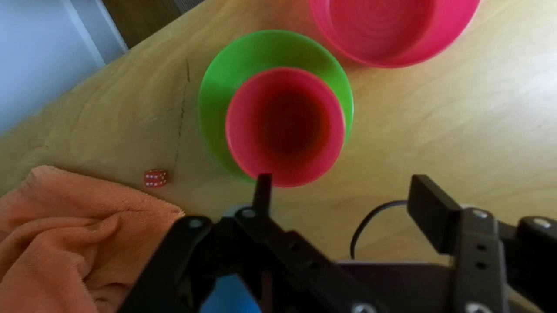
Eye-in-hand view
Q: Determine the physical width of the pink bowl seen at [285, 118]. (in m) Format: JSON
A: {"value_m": 0.080}
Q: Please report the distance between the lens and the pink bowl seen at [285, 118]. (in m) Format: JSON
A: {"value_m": 0.286}
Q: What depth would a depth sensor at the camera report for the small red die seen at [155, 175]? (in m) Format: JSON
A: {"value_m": 0.296}
